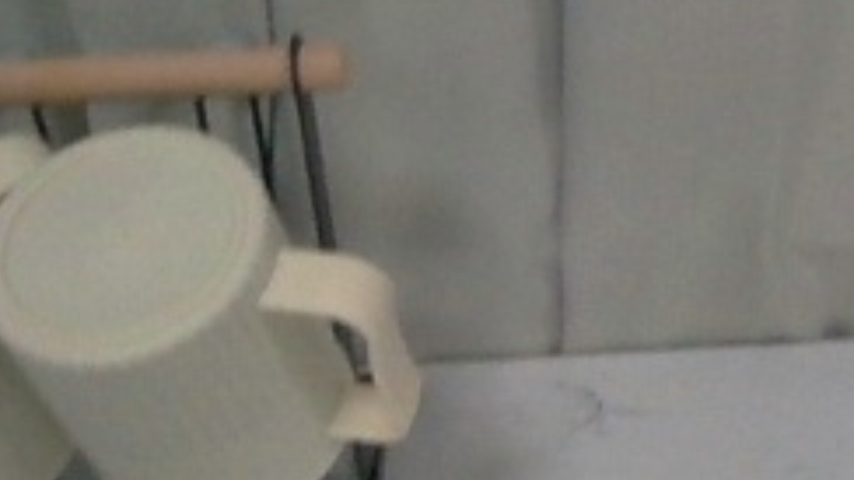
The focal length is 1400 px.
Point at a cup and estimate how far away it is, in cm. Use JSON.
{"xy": [145, 296], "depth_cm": 33.7}
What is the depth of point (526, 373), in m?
0.56
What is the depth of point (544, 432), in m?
0.53
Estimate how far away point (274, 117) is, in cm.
41.9
